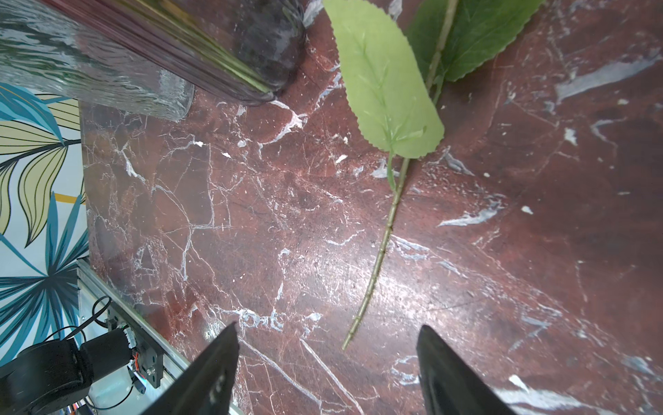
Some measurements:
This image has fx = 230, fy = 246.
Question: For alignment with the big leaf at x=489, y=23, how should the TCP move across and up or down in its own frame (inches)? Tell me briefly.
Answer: Approximately 3.3 in to the right and 4.4 in up.

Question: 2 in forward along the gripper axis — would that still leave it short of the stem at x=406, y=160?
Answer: Yes

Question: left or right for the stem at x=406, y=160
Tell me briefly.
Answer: Right, judging by the image.

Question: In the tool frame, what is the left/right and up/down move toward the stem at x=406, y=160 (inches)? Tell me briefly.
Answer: Move 2.2 in to the right and 1.6 in up.

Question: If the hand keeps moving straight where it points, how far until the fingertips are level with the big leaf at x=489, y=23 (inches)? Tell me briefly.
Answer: Something like 3.4 in.

